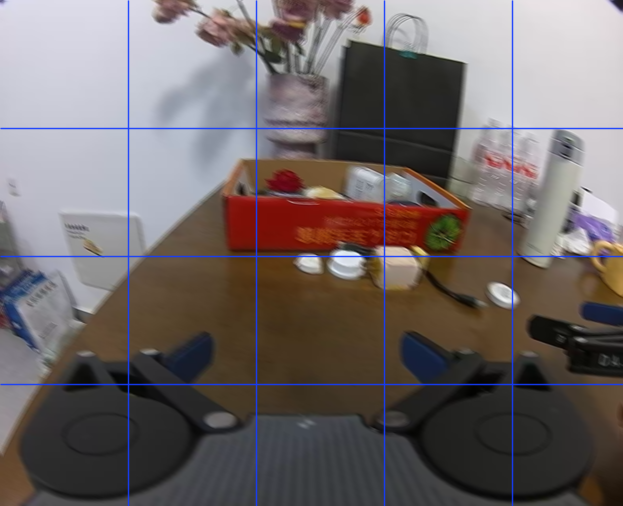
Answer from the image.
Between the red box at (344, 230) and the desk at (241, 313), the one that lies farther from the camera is the red box.
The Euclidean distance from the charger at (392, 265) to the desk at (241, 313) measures 0.16 m.
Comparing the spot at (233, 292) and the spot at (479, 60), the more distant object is the spot at (479, 60).
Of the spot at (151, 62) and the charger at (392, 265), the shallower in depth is the charger at (392, 265).
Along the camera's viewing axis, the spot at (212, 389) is 0.19 m out.
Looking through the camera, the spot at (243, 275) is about 0.32 m away.
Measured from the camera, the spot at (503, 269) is 0.38 m away.
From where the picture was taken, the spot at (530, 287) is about 0.34 m away.
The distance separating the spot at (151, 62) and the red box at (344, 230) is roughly 0.72 m.
